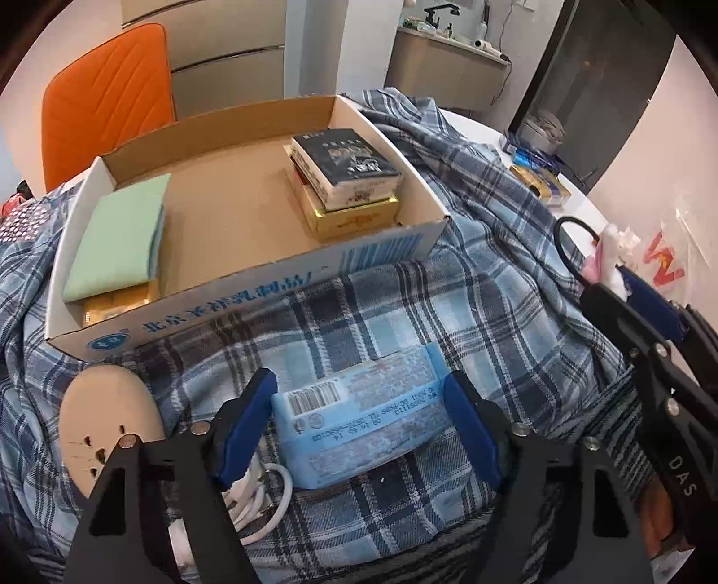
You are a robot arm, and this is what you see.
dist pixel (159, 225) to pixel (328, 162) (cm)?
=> 11.0 cm.
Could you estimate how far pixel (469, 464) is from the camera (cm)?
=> 11.1 cm.
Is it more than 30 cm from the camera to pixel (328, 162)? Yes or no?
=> No.
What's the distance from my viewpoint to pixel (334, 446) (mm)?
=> 96 mm.
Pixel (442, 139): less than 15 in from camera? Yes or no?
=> Yes.
